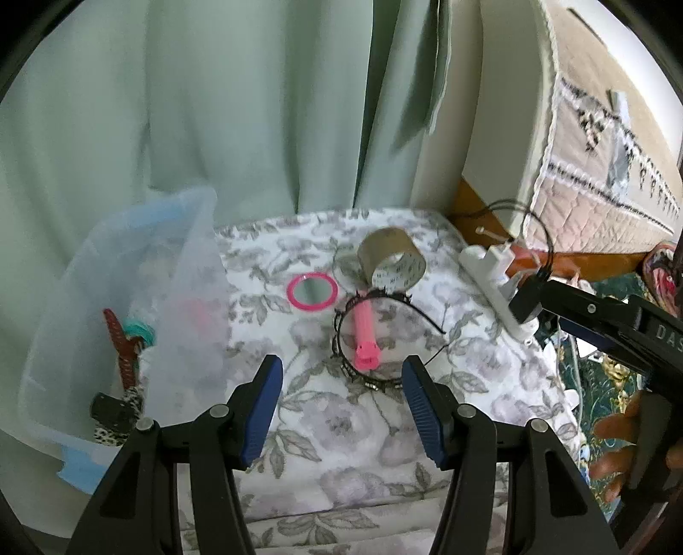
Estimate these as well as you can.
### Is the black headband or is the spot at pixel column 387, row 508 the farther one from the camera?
The black headband.

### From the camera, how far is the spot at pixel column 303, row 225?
0.499 metres.

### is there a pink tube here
Yes.

